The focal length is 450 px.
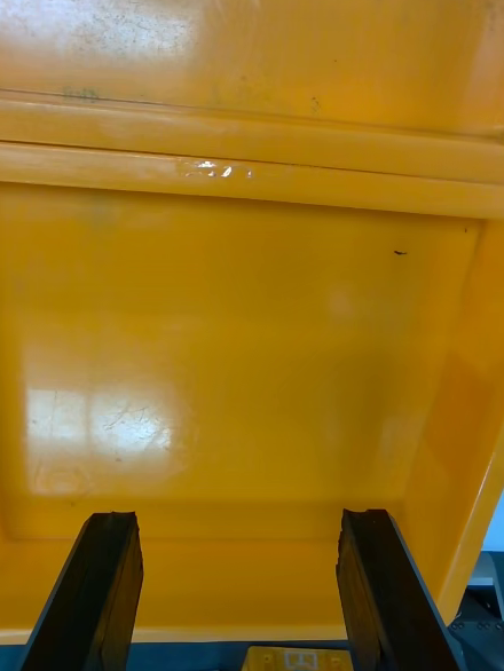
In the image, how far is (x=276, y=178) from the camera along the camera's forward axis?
0.182 meters

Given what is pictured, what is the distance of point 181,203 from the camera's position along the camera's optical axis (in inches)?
9.61

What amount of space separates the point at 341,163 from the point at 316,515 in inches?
10.68

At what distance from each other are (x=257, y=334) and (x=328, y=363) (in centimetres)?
5.2

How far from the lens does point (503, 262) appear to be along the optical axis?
0.820 feet

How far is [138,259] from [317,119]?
12.4cm

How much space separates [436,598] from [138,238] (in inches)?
11.97

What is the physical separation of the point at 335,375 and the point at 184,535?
0.571 feet

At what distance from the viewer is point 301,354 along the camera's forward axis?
0.954 feet

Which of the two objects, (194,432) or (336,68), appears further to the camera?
(194,432)

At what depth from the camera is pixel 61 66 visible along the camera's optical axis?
8.33 inches

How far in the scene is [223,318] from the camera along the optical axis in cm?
27.6

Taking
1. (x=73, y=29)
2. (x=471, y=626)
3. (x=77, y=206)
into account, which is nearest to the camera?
(x=73, y=29)

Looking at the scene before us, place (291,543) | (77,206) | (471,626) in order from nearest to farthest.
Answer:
(77,206), (291,543), (471,626)

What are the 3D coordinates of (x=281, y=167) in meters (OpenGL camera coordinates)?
(0.012, 0.068, -0.180)

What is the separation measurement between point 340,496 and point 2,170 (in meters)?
0.305

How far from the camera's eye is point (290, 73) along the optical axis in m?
0.221

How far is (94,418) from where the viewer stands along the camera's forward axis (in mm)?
299

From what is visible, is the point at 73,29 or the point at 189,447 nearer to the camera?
the point at 73,29

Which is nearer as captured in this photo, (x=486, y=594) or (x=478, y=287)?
(x=478, y=287)

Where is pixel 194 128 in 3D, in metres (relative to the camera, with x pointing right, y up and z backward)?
(-0.023, 0.081, -0.172)

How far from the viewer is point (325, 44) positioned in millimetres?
217

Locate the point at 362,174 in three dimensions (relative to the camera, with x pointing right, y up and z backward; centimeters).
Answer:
(4.6, 6.7, -18.4)
